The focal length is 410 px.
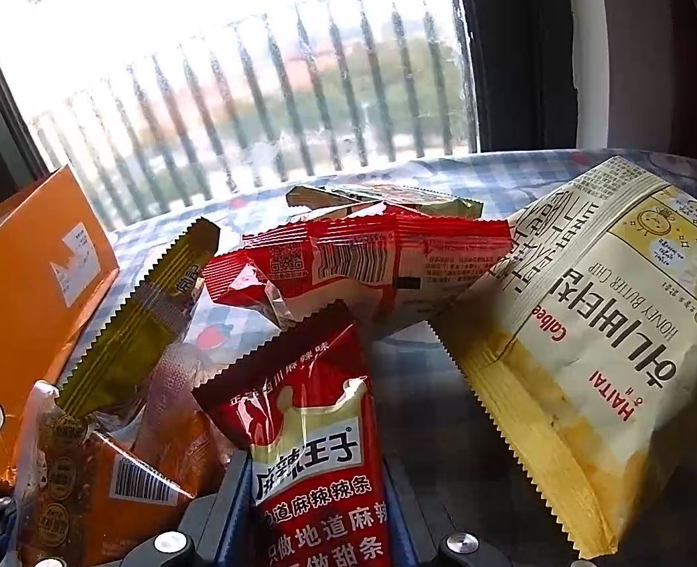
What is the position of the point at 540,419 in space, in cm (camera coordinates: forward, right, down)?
(10.7, 5.7, 3.7)

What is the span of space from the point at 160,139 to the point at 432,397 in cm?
215.5

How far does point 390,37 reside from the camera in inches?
63.45

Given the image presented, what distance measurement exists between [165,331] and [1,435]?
0.155m

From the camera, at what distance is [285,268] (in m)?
0.135

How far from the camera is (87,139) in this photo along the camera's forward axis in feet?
6.051

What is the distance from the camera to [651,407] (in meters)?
0.083

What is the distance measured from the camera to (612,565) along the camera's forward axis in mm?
99

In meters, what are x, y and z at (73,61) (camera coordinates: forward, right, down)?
(1.526, -1.312, -1.211)

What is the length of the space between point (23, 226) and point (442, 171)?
338 mm

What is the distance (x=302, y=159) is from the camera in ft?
6.648

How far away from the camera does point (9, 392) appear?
0.602 feet

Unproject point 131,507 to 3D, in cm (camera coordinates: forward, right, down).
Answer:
(9.9, -6.6, 6.6)

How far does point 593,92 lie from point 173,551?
548 mm

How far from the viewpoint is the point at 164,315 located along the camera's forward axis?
13.9cm

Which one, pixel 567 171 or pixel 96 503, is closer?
pixel 96 503

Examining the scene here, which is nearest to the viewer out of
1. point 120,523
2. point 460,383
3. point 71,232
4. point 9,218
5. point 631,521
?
point 631,521

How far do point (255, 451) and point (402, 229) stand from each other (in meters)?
0.089

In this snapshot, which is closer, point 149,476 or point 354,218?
point 149,476

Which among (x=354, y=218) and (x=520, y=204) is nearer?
(x=354, y=218)

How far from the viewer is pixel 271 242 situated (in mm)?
135

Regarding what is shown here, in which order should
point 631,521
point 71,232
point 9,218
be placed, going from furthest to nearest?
point 71,232
point 9,218
point 631,521

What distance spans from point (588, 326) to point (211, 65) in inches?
78.92
